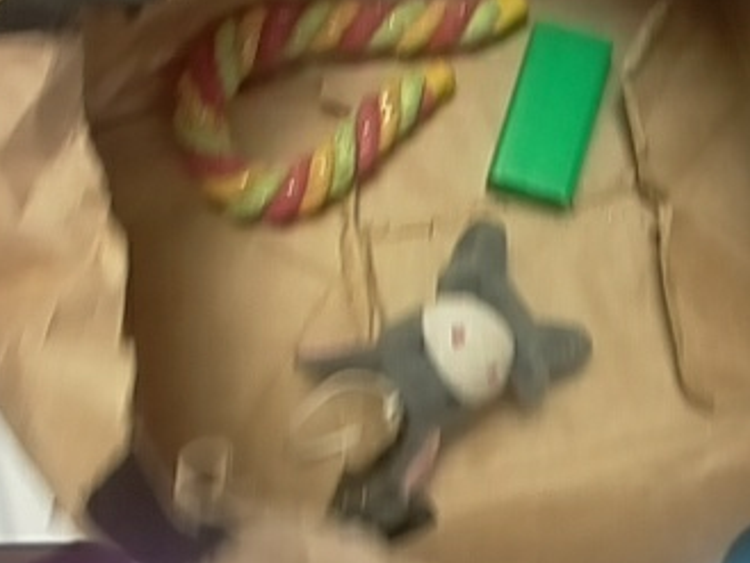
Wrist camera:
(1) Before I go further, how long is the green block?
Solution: 6.1 cm
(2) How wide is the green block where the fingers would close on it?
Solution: 3.0 cm
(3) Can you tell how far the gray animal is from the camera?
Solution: 21.9 cm
